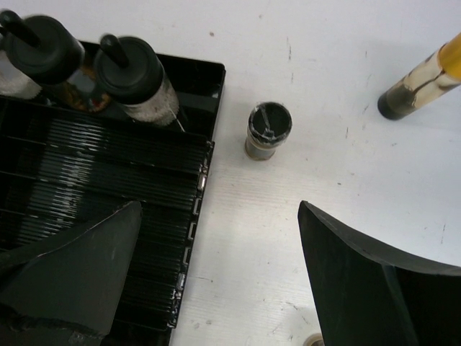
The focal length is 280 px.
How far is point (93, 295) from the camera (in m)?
0.10
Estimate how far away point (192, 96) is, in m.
0.37
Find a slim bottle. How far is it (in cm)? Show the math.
Location: (436, 76)
Opposite edges: (416, 67), (439, 97)
Size in pixels = √((439 - 416)² + (97 - 67)²) = 38 px
Real size ≈ 4.0 cm
Distance = focal length · real size / size in pixels = 280 · 4.0 / 38 = 29.5 cm
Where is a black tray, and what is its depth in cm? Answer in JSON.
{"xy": [73, 165], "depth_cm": 35.8}
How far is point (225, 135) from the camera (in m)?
0.37
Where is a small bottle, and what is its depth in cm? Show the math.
Location: (42, 50)
Opposite edges: (33, 79), (74, 38)
Size in pixels = √((74 - 33)² + (79 - 38)²) = 58 px
Real size ≈ 5.8 cm
Distance = focal length · real size / size in pixels = 280 · 5.8 / 58 = 28.0 cm
